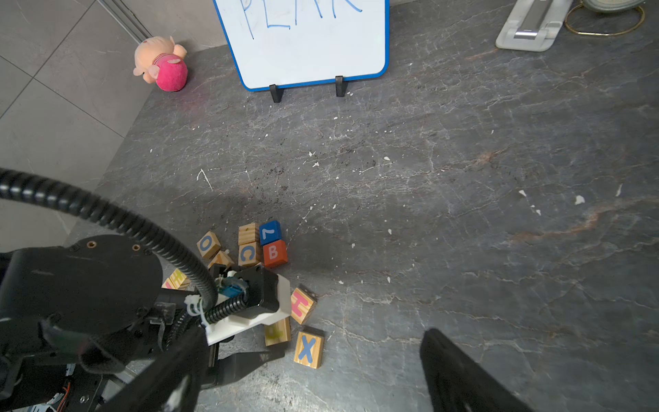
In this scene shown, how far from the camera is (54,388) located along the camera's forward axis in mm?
359

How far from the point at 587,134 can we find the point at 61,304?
48.7 cm

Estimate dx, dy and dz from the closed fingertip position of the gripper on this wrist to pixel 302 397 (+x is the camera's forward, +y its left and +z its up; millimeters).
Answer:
(169, 18, -154)

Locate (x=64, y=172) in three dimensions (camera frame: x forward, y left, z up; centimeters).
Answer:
(58.6, 64.3, 8.1)

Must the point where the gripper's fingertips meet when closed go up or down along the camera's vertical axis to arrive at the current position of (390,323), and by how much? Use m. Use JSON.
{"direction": "down", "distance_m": 0.074}

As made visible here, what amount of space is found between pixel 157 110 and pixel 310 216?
0.57 metres

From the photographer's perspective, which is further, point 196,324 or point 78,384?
point 78,384

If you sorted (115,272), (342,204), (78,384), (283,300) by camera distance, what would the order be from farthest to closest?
(78,384) → (342,204) → (283,300) → (115,272)

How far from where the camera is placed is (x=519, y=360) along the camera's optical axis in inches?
8.53

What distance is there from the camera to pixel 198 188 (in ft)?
1.49

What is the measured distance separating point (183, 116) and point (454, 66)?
587 millimetres

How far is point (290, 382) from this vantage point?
27.4cm

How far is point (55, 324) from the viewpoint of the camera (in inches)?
4.62

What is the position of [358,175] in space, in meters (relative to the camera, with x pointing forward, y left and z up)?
(0.346, -0.062, 0.043)

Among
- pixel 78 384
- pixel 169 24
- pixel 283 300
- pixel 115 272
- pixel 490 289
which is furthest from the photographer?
pixel 169 24

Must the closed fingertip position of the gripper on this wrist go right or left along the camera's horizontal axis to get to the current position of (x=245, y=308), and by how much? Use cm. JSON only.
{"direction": "left", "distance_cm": 5.4}

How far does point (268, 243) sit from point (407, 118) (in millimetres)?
276

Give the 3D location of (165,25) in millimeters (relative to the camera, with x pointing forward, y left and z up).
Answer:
(658, 433, 482)

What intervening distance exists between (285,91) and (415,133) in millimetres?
277

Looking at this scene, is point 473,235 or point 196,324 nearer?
point 196,324

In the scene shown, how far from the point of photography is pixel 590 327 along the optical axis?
20.9 centimetres

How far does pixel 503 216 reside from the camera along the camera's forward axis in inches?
10.41

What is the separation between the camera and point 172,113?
59.8cm

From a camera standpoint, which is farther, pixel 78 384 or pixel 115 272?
pixel 78 384

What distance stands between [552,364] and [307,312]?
23.8 centimetres

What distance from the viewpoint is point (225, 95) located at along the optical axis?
542 mm

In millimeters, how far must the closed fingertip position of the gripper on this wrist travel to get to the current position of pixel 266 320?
102
